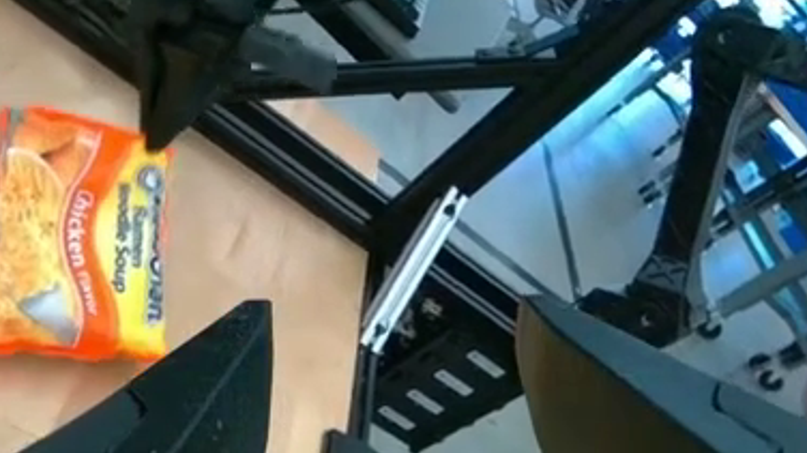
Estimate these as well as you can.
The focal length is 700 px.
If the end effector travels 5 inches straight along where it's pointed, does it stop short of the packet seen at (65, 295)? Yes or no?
Yes.
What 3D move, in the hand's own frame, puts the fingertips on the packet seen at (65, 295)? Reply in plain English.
Using the gripper's own axes, the move from the fingertips to the packet seen at (65, 295) is 5.8 inches left, 4.6 inches down and 8.9 inches forward.
